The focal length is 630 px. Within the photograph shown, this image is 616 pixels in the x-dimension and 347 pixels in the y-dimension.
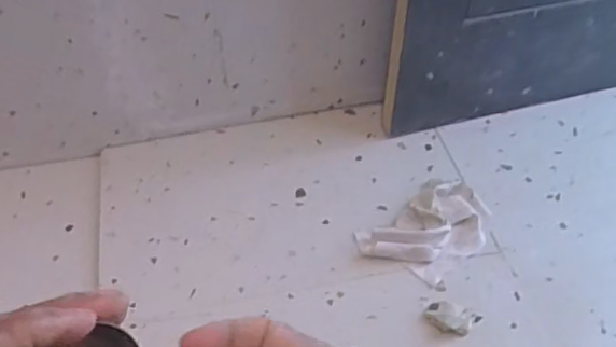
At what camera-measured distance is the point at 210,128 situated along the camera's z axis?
1128 mm

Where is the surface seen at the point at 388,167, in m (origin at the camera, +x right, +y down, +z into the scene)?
(0.136, -0.010, 1.064)

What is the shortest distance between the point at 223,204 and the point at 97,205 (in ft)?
0.675

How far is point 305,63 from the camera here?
1.088 m

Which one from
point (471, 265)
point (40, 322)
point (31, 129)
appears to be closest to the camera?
point (40, 322)

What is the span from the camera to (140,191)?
103.4 centimetres

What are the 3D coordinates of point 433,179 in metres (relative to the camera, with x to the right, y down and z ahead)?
(0.208, 0.010, 1.039)

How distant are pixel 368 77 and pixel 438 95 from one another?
0.441 feet

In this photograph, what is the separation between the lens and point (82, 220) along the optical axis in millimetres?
1006

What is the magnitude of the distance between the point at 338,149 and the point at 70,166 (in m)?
0.467

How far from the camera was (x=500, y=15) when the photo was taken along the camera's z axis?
0.984m

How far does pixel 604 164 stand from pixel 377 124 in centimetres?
39.2

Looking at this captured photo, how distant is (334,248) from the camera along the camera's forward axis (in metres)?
0.946

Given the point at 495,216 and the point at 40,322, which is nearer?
the point at 40,322

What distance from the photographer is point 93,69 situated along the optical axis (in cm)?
99.6

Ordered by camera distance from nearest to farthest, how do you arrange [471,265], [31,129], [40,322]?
[40,322] < [471,265] < [31,129]

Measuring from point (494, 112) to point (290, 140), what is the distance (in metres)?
0.379

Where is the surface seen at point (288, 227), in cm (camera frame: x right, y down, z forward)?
(-3.1, 8.5, 98.1)

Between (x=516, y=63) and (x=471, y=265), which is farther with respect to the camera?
(x=516, y=63)

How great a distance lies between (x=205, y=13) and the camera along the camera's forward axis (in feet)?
3.187

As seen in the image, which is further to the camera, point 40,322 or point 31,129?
point 31,129

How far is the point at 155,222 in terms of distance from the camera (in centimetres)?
99.2

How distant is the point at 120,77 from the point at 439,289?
0.602 metres
